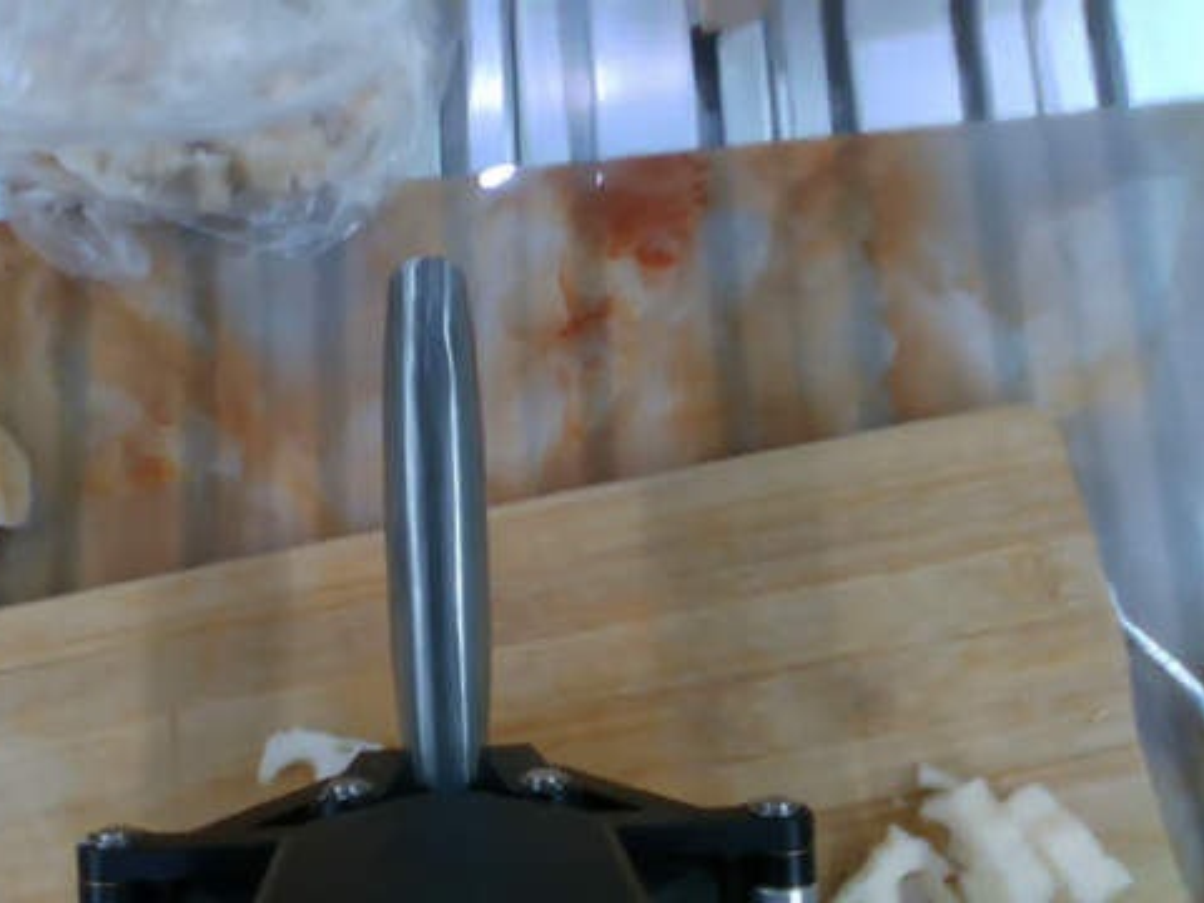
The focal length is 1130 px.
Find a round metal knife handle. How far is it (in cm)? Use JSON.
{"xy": [432, 385], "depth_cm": 16.3}
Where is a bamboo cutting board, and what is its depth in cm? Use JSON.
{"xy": [801, 618], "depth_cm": 30.5}
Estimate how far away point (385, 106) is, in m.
0.340
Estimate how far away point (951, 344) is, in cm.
33.3
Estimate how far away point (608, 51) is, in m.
0.361
